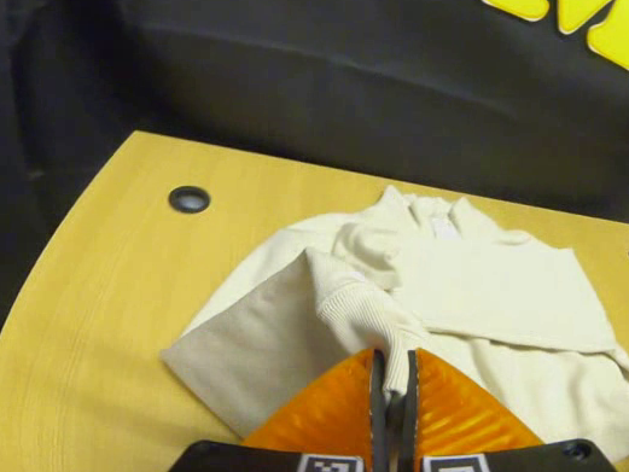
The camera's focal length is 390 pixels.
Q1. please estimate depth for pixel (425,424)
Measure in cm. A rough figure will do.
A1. About 9 cm

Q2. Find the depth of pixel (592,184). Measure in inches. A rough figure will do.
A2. About 25 in

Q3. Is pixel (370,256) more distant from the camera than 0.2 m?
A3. Yes

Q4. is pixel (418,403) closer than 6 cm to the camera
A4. No

